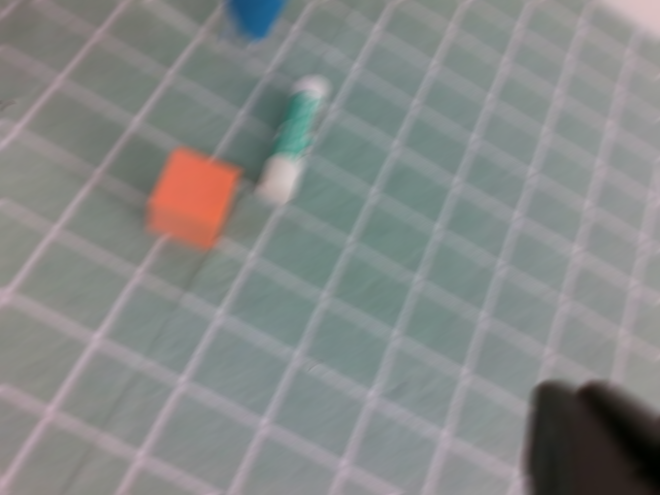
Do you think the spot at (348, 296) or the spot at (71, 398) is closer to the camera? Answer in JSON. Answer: {"answer": "spot at (71, 398)"}
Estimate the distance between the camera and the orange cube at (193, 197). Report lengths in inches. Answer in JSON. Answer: {"answer_in": 12.7}
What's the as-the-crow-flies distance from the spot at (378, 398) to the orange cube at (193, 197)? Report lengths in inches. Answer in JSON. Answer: {"answer_in": 6.0}
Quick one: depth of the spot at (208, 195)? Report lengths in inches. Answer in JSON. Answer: {"answer_in": 12.8}
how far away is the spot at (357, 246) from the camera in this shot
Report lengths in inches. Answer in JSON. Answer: {"answer_in": 15.2}
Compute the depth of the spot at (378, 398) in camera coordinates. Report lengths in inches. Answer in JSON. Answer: {"answer_in": 14.0}
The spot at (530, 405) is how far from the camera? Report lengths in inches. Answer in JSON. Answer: {"answer_in": 15.2}
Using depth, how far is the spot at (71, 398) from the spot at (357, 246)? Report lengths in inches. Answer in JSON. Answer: {"answer_in": 7.1}
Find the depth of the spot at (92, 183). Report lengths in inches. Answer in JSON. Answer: {"answer_in": 13.7}
